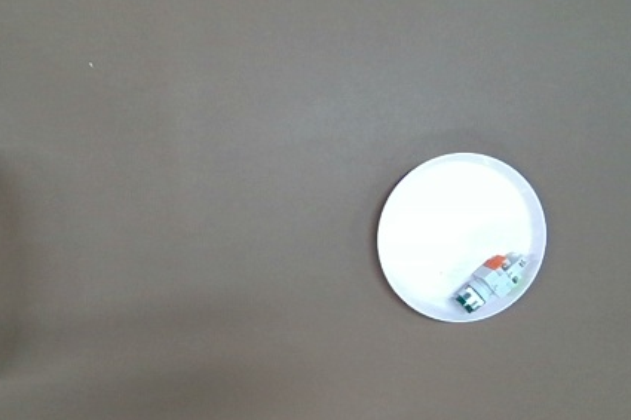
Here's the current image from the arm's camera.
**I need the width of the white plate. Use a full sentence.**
For the white plate, the width is 0.185 m.

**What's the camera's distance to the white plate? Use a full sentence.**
The camera is separated from the white plate by 0.631 m.

